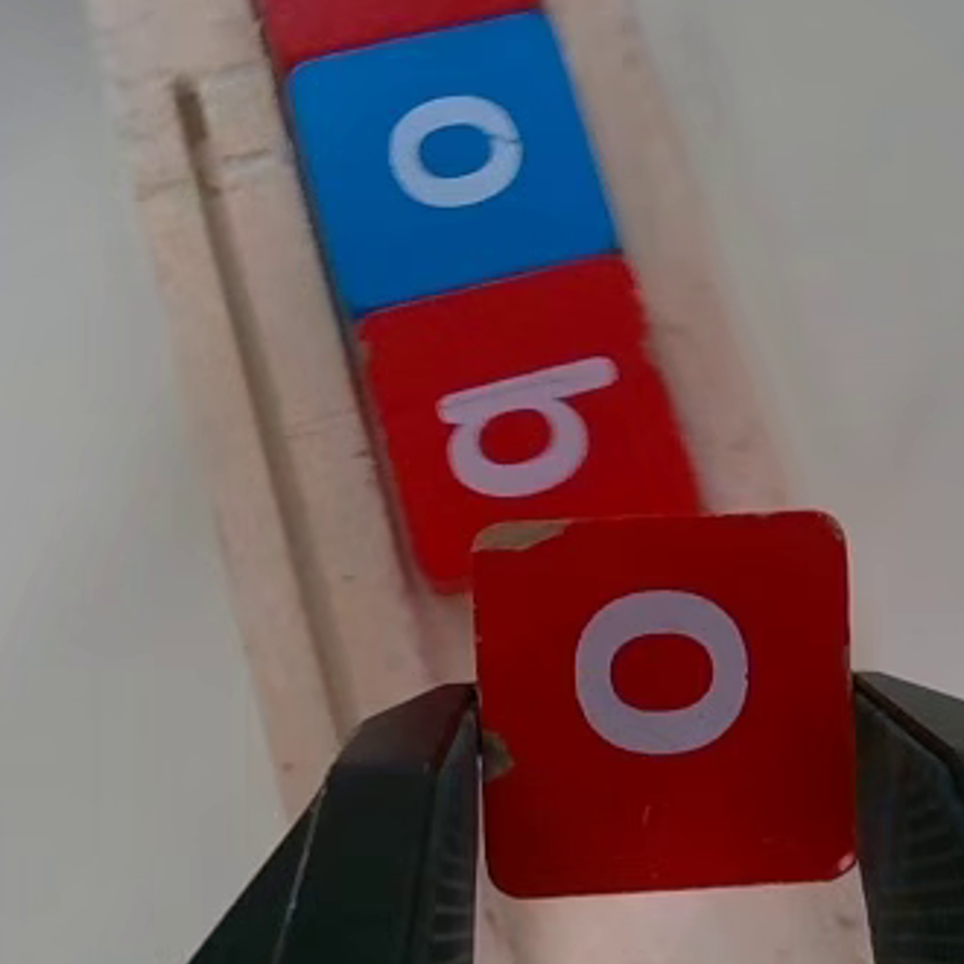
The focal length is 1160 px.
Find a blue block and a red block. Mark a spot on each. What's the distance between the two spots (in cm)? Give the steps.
Blue block: pixel (442, 141), depth ~ 12.9 cm
Red block: pixel (664, 658), depth ~ 9.6 cm
Gap across the image ~ 6.2 cm
Depth gap = 12.9 - 9.6 = 3.3 cm
Straight-line distance = sqrt(gap across the image**2 + depth gap**2) = sqrt(6.2**2 + 3.3**2) = 7.0 cm
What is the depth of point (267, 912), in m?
0.07
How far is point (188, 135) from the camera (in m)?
0.14
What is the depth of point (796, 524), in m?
0.10
